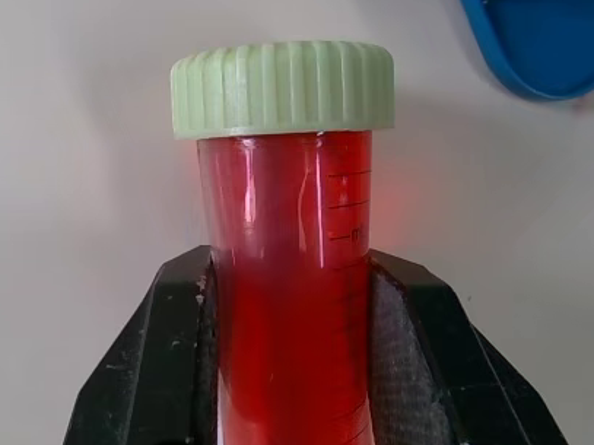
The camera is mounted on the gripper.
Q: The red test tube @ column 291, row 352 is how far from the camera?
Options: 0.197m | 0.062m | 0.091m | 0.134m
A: 0.091m
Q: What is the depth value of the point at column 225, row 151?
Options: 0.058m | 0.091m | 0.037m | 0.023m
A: 0.091m
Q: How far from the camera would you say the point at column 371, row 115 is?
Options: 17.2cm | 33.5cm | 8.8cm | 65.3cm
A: 8.8cm
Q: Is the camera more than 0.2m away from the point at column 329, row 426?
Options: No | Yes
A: No
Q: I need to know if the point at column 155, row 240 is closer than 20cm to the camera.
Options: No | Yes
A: Yes
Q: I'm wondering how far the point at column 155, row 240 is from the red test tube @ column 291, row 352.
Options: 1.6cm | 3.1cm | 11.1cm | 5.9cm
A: 3.1cm
